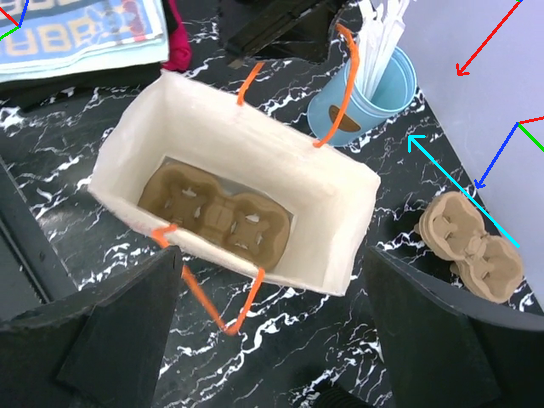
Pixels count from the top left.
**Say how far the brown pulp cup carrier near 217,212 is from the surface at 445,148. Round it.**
About 19 inches.

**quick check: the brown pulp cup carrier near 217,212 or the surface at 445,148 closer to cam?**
The brown pulp cup carrier near 217,212 is in front.

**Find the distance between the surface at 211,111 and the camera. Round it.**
12 inches.

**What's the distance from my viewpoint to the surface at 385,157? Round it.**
Approximately 25 inches.

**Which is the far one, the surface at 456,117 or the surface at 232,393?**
I think the surface at 456,117.

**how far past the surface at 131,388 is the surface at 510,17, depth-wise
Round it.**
The surface at 510,17 is farther by 15 inches.

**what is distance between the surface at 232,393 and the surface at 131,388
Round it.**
My estimate is 18 inches.

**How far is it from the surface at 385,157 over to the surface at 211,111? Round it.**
16 inches

